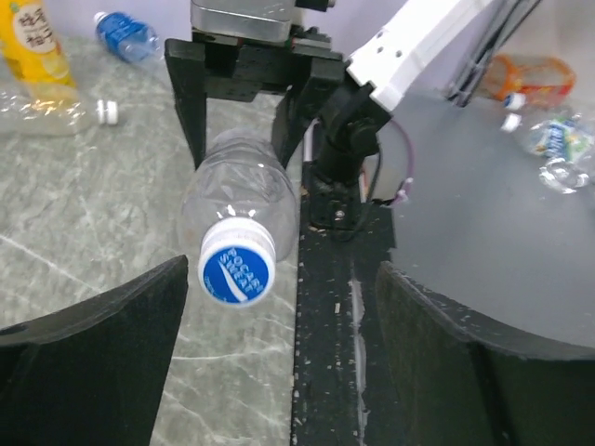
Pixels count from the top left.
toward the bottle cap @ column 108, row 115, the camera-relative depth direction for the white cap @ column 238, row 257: farther
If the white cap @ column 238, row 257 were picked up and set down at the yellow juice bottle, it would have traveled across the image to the left.
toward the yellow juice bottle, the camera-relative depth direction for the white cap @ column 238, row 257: farther
